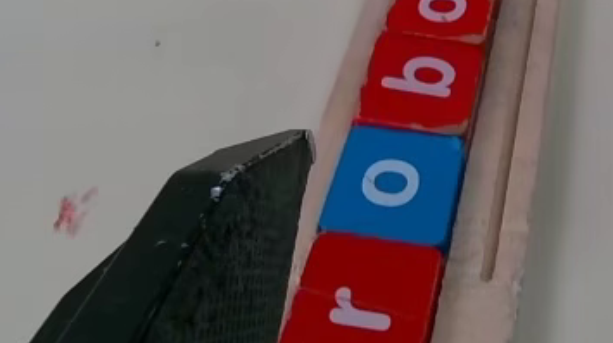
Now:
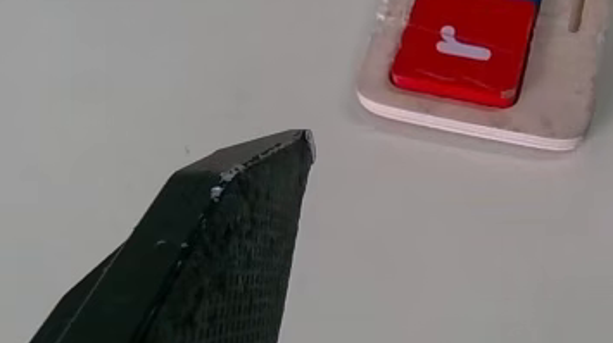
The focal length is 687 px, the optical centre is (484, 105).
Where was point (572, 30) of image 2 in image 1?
[484, 279]
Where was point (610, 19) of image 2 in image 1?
[528, 258]
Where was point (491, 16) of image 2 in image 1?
[392, 272]
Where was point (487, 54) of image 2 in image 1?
[387, 322]
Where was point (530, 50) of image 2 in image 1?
[438, 308]
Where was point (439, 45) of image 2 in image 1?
[333, 313]
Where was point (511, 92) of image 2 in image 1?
out of view
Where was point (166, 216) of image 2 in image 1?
on the gripper
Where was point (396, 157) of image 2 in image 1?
out of view
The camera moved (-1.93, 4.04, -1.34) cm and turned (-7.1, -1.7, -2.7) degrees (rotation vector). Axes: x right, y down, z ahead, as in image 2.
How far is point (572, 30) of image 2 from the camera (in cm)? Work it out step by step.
Same point in image 1: (484, 279)
Lens distortion: small
Without the rotation = (484, 279) rotated by (7.1, 1.7, 2.7) degrees = (498, 191)
Shift in y = 191 - 30 = 161 px
Pixels from centre = 191 - 105 = 86 px
Depth = (focal length * move down - pixels from centre * move ahead) / shift = (687 * 4.04 - 86 * (-1.34)) / 161 = (2775.48 - (-115.24)) / 161 = 2890.72 / 161 = 18.0 cm
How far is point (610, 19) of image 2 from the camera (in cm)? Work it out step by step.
Same point in image 1: (528, 258)
Lens distortion: small
Without the rotation = (528, 258) rotated by (7.1, 1.7, 2.7) degrees = (542, 173)
Shift in y = 173 - 19 = 154 px
Pixels from centre = 173 - 105 = 68 px
Depth = (focal length * move down - pixels from centre * move ahead) / shift = (687 * 4.04 - 68 * (-1.34)) / 154 = (2775.48 - (-91.12)) / 154 = 2866.6 / 154 = 18.6 cm
